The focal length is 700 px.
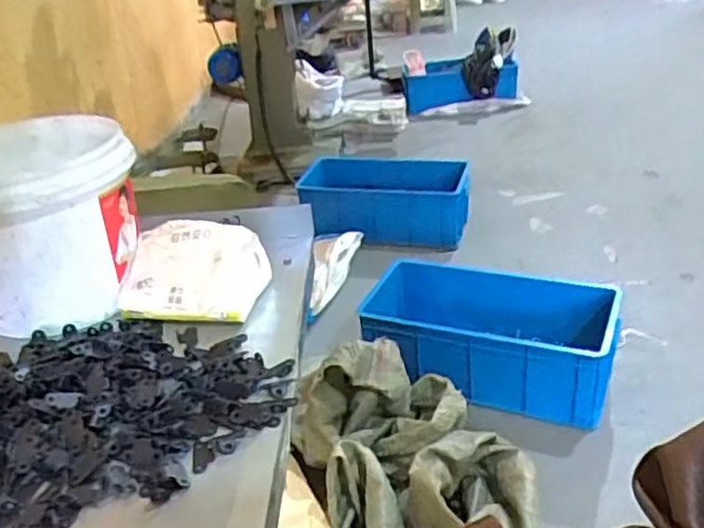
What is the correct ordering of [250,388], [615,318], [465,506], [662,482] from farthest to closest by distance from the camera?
[615,318]
[465,506]
[250,388]
[662,482]

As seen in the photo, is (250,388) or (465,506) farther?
(465,506)

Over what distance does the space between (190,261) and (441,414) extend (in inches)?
37.00

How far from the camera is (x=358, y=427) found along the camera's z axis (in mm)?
1512

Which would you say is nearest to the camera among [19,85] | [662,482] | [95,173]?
[662,482]

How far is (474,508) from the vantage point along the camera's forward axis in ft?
4.58

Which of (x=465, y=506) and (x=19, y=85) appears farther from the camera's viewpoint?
(x=19, y=85)

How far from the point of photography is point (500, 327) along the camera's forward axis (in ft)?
5.95

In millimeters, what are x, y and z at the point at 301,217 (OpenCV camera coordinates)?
(-54, -50, 745)

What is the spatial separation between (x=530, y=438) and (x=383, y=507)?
0.50 metres

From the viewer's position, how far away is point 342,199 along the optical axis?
8.019 ft

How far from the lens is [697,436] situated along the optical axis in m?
0.35

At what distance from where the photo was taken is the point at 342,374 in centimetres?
144.5

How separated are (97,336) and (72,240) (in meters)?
0.09

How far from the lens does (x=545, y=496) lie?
1502 mm

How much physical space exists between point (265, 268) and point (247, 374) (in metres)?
0.14

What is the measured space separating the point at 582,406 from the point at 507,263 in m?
1.01

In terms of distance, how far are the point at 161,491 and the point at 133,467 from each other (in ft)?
0.11

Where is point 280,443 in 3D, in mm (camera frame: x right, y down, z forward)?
(-49, 124, 478)

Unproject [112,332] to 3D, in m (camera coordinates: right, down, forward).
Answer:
(-0.211, 0.060, 0.603)

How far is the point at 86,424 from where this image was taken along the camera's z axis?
0.49m

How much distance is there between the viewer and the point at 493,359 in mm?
1619

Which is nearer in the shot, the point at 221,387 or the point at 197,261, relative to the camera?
the point at 221,387
